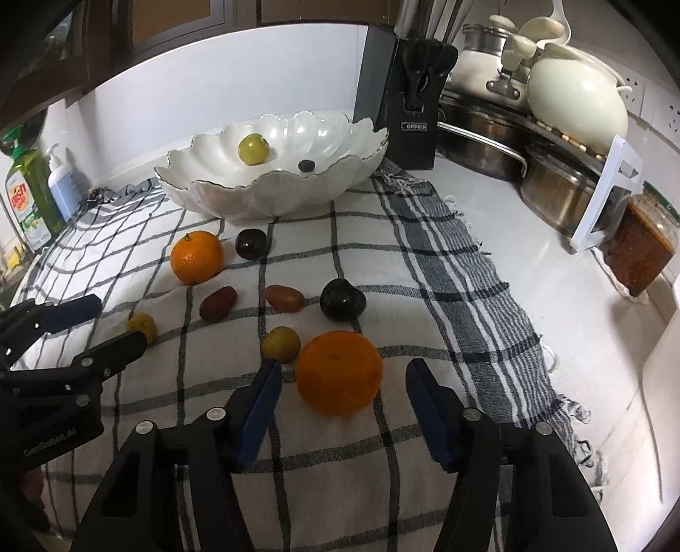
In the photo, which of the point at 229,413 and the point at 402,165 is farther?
the point at 402,165

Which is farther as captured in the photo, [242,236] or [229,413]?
[242,236]

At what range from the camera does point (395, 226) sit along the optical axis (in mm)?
247

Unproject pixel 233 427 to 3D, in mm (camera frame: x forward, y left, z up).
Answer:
(67, 33, -41)

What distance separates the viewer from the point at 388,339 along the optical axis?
0.545 feet

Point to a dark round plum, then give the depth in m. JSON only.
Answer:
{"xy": [341, 300], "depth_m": 0.163}

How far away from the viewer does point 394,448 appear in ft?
0.39

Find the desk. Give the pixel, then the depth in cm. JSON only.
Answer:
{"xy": [531, 254], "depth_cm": 23.3}

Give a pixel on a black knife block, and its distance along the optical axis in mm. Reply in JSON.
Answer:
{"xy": [414, 123], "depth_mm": 300}

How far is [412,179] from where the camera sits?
1.009ft

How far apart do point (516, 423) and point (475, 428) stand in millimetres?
97

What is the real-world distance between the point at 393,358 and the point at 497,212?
0.26 meters

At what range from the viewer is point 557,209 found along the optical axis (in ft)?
0.85

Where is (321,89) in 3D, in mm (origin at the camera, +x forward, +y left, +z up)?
(375, 42, 373)

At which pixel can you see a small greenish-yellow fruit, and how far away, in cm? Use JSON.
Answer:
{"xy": [280, 344], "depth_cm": 14.5}

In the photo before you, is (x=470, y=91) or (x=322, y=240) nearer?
(x=322, y=240)

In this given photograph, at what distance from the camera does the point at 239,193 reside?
187mm

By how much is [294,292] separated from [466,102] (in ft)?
1.33

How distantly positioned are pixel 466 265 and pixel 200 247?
22.1cm

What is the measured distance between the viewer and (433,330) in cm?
17.1

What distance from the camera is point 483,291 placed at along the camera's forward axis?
0.19 meters
